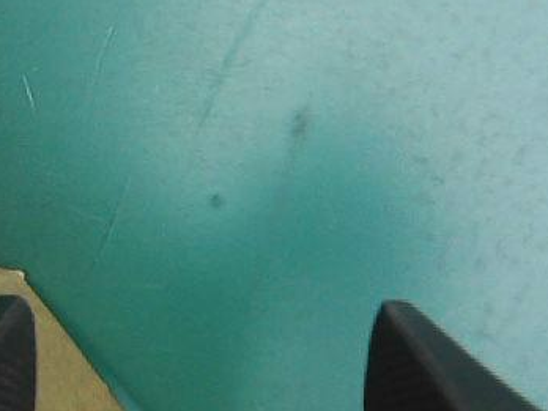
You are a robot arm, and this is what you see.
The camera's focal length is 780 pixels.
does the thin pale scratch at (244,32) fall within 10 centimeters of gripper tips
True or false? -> false
